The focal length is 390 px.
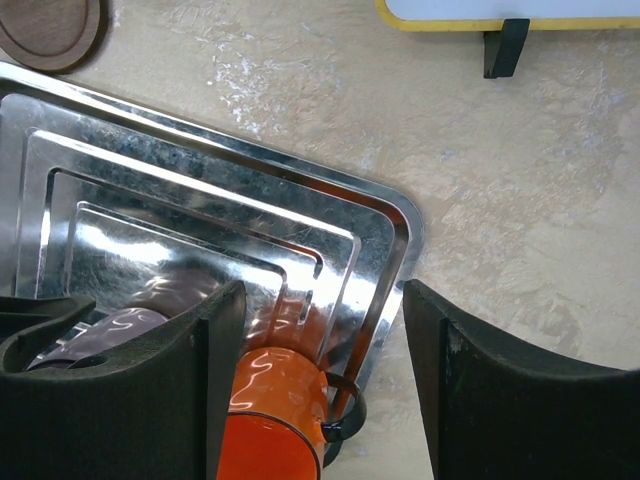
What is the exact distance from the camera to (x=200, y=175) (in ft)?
0.948

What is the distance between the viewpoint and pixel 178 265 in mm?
311

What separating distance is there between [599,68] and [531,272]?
0.140 meters

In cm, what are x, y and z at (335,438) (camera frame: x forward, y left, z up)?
(24.9, -0.6, -12.3)

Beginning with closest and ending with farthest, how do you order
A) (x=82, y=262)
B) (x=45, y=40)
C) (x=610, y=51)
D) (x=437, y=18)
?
(x=437, y=18) → (x=610, y=51) → (x=45, y=40) → (x=82, y=262)

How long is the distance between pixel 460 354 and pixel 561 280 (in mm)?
245

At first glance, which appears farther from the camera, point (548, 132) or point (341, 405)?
point (341, 405)

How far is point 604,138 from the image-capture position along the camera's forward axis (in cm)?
25.7

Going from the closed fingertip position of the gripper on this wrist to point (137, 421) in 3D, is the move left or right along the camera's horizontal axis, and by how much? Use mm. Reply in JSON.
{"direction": "left", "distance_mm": 31}

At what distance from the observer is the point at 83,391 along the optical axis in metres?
0.051

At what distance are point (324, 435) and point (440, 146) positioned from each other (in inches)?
8.11

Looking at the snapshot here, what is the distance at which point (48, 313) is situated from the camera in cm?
22.1

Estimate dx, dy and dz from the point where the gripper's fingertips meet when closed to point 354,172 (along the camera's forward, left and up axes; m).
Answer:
(0.129, -0.021, 0.067)

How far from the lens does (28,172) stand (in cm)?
30.1

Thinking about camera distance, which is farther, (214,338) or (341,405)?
(341,405)

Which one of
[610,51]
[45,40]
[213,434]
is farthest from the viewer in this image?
[45,40]

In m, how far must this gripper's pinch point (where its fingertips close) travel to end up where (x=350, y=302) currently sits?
0.160

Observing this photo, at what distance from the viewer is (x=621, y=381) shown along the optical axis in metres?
0.043

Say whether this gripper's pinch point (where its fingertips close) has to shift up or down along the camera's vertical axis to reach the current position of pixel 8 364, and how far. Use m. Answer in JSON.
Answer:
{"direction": "down", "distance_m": 0.034}

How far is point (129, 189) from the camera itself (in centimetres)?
29.7

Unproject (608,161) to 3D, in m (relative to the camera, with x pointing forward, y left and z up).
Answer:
(0.261, -0.189, 0.056)

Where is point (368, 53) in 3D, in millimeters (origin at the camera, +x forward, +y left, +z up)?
(257, -28, 126)

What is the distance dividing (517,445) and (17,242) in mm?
384

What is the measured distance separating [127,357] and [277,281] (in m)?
0.229

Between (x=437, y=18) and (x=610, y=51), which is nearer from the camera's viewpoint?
(x=437, y=18)

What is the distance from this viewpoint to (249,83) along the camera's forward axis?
0.269 meters

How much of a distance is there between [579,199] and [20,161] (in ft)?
1.358
